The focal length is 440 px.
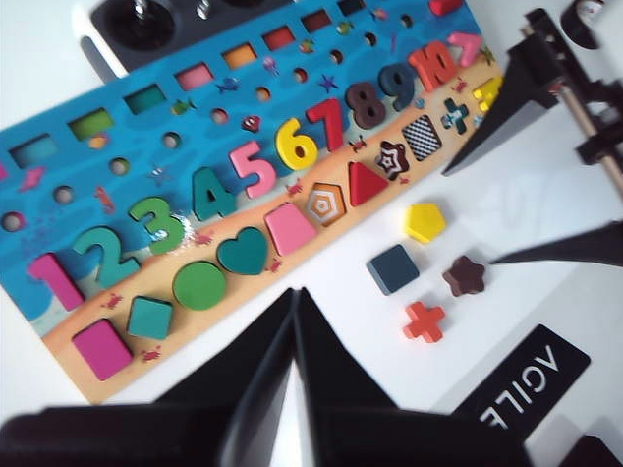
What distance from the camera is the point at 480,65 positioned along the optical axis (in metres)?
0.428

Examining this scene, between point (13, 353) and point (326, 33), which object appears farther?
point (326, 33)

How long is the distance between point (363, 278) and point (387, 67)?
0.182 m

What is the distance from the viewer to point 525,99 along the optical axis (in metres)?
0.247

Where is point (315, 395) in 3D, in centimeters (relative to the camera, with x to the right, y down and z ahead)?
(0.1, 3.0, 8.2)

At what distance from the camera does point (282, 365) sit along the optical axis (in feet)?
0.376

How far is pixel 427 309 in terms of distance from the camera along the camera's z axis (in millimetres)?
366

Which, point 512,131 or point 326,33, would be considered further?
point 326,33

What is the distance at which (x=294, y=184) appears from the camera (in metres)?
0.349

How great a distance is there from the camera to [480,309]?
1.239ft

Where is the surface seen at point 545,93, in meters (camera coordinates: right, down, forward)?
(0.133, -0.079, 0.252)

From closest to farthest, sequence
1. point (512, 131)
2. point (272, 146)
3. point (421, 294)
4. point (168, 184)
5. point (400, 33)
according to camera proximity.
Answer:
point (512, 131), point (168, 184), point (272, 146), point (421, 294), point (400, 33)

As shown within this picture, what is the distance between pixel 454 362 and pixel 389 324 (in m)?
0.062

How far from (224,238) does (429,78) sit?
0.232 metres

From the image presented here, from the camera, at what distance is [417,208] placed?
379 mm

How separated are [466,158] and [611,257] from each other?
0.337 ft

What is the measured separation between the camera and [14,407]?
282 millimetres

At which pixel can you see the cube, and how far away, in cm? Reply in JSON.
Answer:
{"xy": [392, 269], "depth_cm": 35.6}
